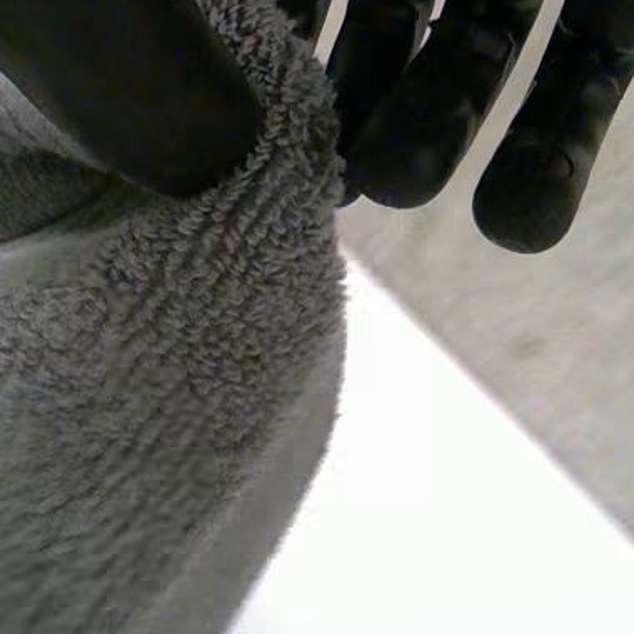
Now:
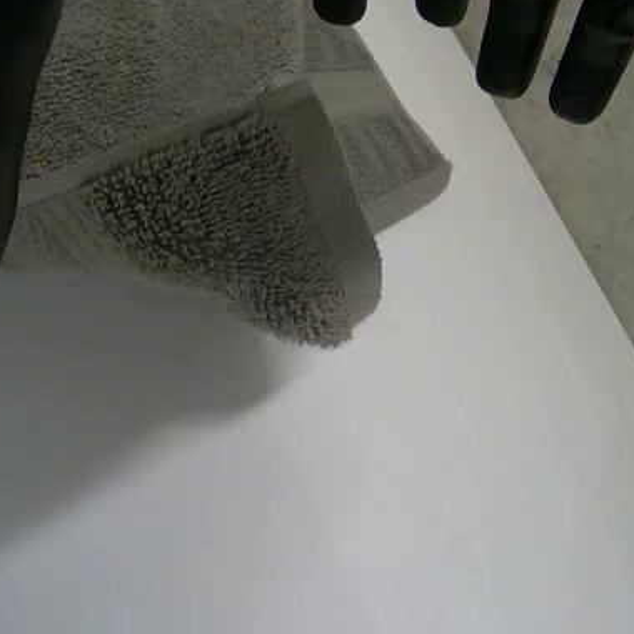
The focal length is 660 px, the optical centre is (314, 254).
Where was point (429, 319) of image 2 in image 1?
out of view
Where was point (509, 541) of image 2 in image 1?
out of view
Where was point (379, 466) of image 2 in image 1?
out of view
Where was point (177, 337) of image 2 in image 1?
out of view
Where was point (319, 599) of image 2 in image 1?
out of view
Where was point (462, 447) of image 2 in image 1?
out of view
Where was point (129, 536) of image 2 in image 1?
out of view
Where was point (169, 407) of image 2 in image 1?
out of view
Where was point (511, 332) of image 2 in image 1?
out of view
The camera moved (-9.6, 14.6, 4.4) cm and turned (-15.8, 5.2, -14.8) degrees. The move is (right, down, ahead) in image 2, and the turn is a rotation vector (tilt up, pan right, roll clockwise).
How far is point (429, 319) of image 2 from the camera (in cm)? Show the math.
Same point in image 1: out of view, so can't triangulate
Depth by eye ≈ 36.7 cm
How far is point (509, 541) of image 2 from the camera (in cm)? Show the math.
Same point in image 1: out of view, so can't triangulate
Depth by eye ≈ 32.6 cm
